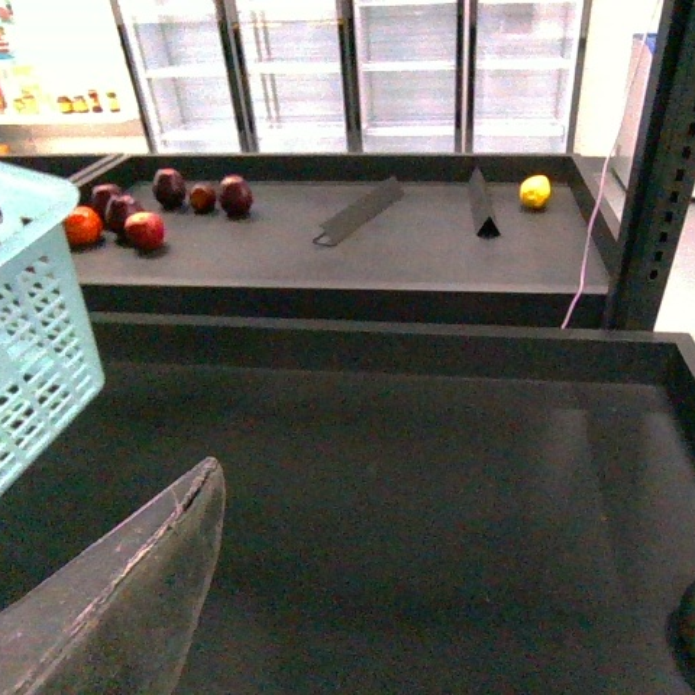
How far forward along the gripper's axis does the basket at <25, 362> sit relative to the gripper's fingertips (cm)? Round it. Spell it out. Twenty-nine centimetres.
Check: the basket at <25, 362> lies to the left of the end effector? Yes.
